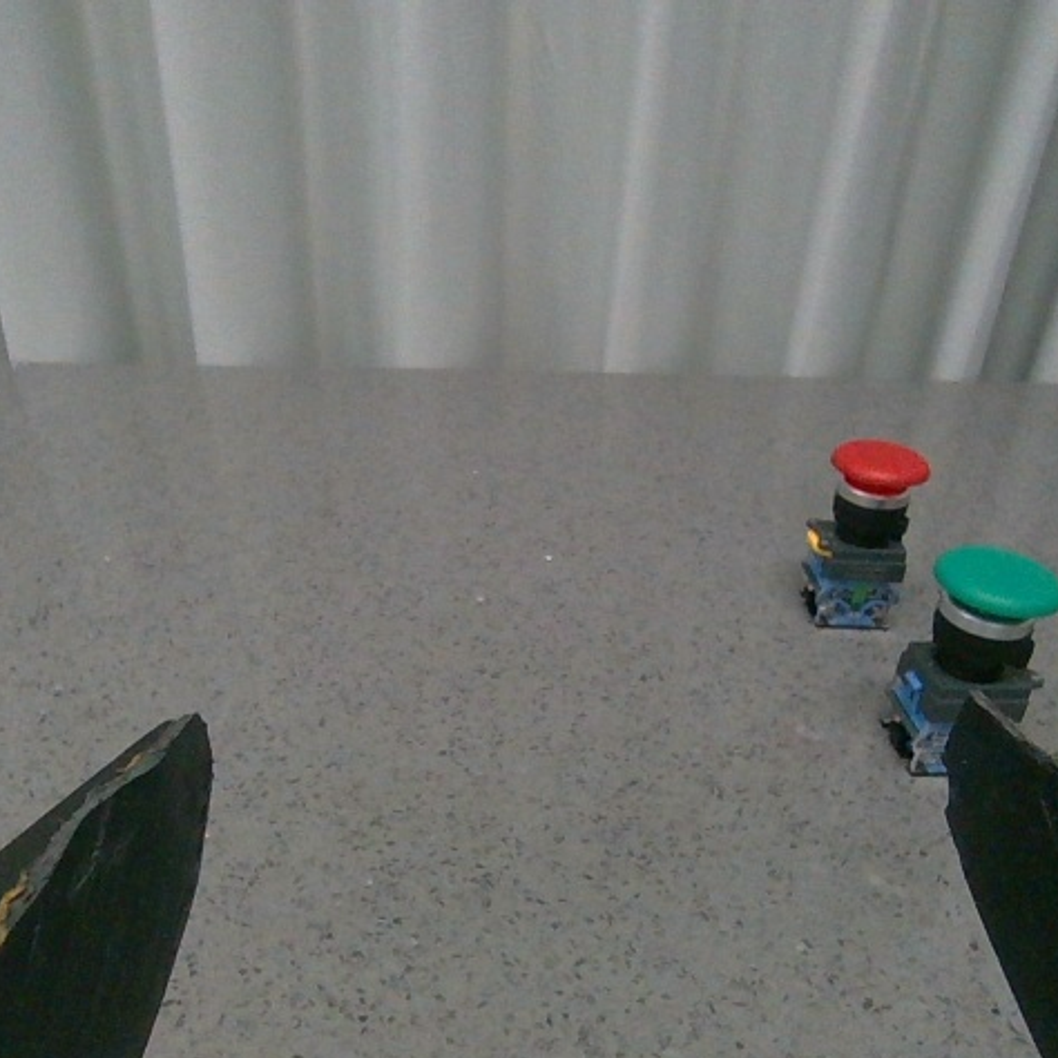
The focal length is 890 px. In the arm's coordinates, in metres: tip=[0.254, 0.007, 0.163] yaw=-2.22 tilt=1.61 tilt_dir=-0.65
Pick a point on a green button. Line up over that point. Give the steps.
Green button: pixel (985, 639)
Spot straight below the gripper: below the image
Error right in the image ≈ 0.157 m
Error up in the image ≈ 0.158 m
Image right, in the arm's axes = (cos(yaw), sin(yaw)) = (cos(-2.22), sin(-2.22)) = (-0.605, -0.797)
Image up, in the arm's axes = (-sin(yaw), cos(yaw)) = (0.797, -0.605)
Move = error right · image right + error up · image up = 0.157 · (-0.605, -0.797) + 0.158 · (0.797, -0.605) = (0.031, -0.221) m
Goal = tip + move = (0.254, 0.007) + (0.031, -0.221) = (0.285, -0.214) m
Distance to move = √(0.031² + (-0.221)²) = 0.223 m
Lined up before the move (within 0.02 m)? 0.223 ≥ 0.02, so no
